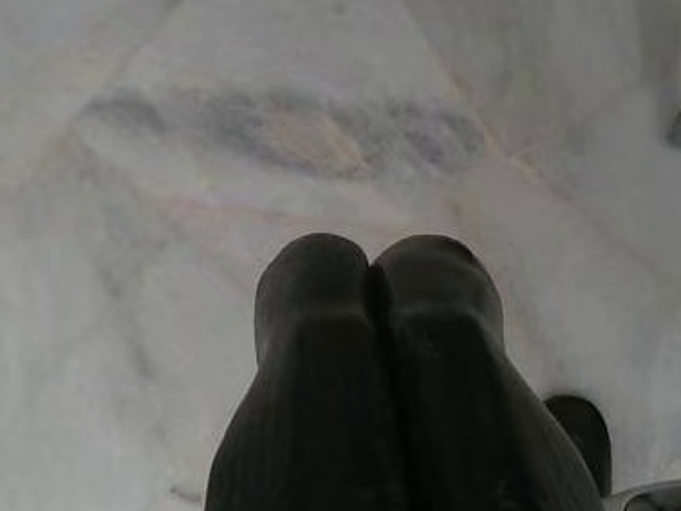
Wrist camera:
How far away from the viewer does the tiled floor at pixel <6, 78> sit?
28.4 inches
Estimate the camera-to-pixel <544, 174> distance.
25.4 inches
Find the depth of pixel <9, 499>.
26.5 inches
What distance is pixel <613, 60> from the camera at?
25.5 inches
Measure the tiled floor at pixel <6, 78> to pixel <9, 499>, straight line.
15.9 inches
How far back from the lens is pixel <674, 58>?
25.3 inches
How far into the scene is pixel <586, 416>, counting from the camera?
24.3 inches
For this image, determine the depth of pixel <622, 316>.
24.8 inches
